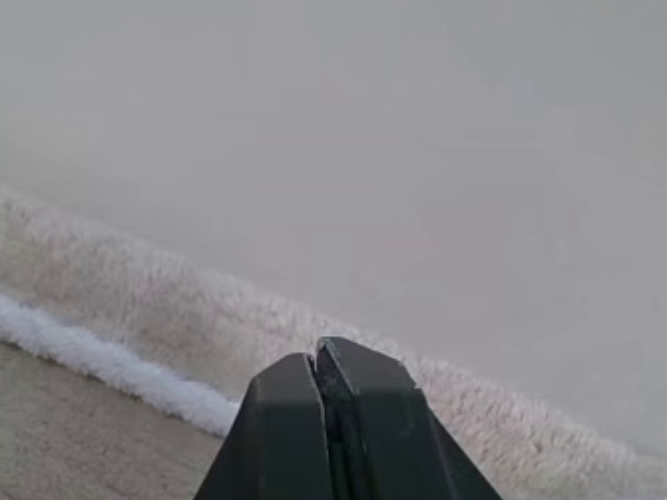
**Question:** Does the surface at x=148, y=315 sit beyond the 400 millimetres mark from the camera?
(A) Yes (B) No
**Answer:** (B) No

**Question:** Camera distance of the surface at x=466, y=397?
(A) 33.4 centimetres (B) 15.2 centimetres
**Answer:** (B) 15.2 centimetres

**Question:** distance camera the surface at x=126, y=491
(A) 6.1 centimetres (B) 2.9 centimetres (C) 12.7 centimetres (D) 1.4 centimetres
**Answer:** (C) 12.7 centimetres

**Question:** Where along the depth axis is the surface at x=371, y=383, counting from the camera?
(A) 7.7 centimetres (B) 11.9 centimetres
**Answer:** (A) 7.7 centimetres

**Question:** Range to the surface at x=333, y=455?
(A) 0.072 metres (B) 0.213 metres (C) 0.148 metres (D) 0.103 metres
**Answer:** (A) 0.072 metres

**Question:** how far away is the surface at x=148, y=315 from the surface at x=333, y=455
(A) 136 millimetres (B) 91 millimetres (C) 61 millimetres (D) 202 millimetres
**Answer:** (B) 91 millimetres

